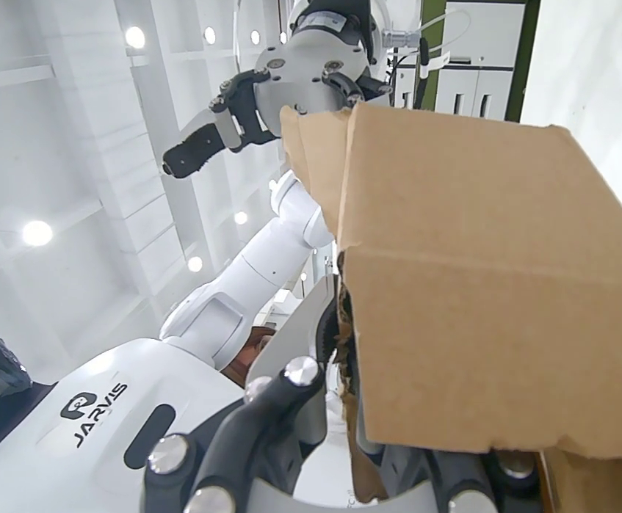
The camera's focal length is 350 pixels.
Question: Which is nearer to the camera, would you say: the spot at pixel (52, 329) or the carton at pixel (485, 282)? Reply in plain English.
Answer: The carton at pixel (485, 282) sits closer.

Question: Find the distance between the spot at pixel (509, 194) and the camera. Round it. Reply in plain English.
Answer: Looks like 3 in.

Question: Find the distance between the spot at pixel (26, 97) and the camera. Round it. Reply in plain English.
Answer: Approximately 143 in.

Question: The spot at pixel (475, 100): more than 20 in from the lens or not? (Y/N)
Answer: Y.

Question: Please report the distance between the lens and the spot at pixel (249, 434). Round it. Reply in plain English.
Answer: About 3 in.

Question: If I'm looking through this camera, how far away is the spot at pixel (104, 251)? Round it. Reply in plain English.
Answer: The camera is 176 in from the spot at pixel (104, 251).

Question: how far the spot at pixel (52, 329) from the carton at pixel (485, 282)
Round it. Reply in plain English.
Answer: Best guess: 193 in.

